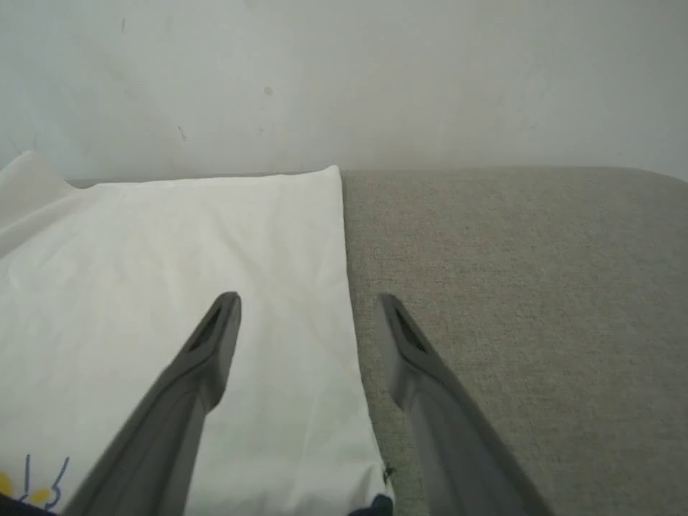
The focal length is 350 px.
<question>Report the point-to-point distance between the surface at 298,395 and the garment @ 272,287. Measure in mm.</question>
<answer>It's about 70 mm.</answer>
<question>how far away is the surface at 298,395 from the camera in this shot
Measure in mm.</question>
<answer>The surface at 298,395 sits about 160 mm away.</answer>
<question>How much extra depth does the surface at 303,129 have over the garment @ 272,287 in mm?</question>
<answer>It's 232 mm deeper.</answer>
<question>Tell me how far into the scene the surface at 678,29 sits, measured from the camera. Measure in mm.</question>
<answer>It's about 368 mm away.</answer>
<question>Estimate the distance between the camera and the surface at 264,49. Measure in mm.</question>
<answer>About 375 mm.</answer>
<question>What is the depth value of the surface at 251,284 in mm?</question>
<answer>Its depth is about 211 mm.</answer>
